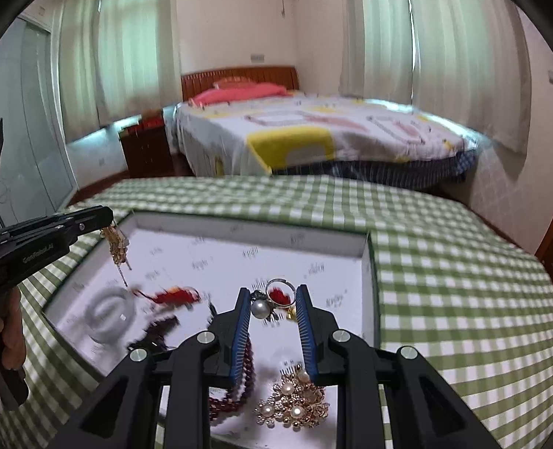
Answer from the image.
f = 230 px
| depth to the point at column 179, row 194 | 39.8 centimetres |
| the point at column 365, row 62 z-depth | 137.5 centimetres |
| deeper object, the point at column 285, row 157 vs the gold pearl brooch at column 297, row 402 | the point at column 285, row 157 |
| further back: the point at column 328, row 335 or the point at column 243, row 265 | the point at column 243, row 265 |
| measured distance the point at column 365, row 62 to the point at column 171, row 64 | 179.9 centimetres |
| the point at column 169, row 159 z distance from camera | 194.4 centimetres |
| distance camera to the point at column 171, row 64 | 165.1 centimetres |
